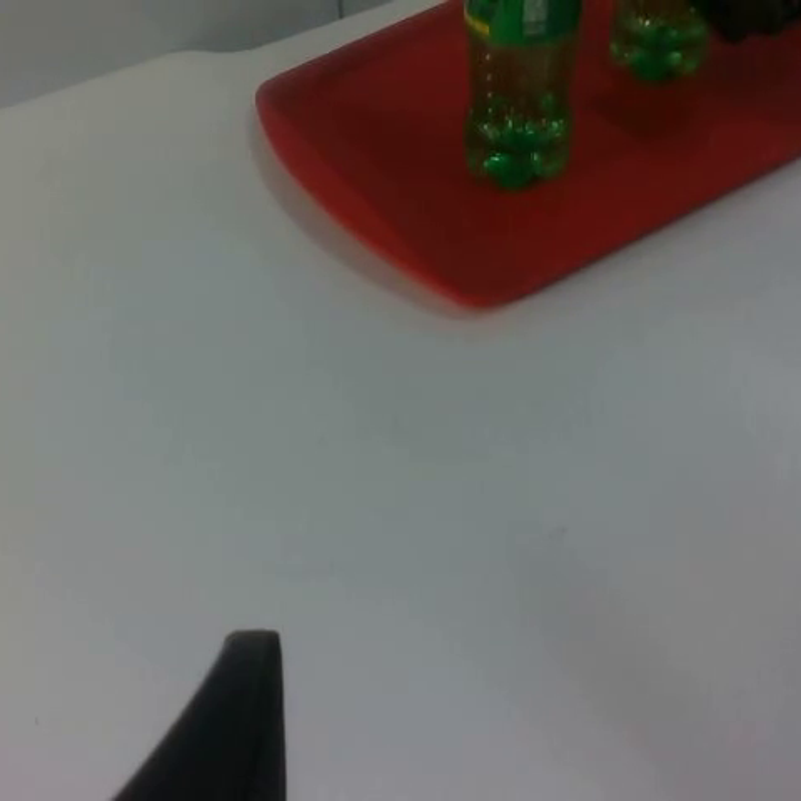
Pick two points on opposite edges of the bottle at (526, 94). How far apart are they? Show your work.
Actual span: about 5.3 cm
Opposite edges: (471, 94), (568, 94)
Span in pixels = 568 - 471 = 97 px
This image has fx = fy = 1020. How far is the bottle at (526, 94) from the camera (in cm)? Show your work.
Depth = focal length * actual span / span in pixels = 1020 * 5.3 / 97 = 55.7 cm
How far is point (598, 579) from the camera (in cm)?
43.9
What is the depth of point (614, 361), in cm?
51.7
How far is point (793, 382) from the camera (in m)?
0.496
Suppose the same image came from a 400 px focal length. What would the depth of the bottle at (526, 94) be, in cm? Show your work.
Depth = focal length * actual span / span in pixels = 400 * 5.3 / 97 = 21.9 cm
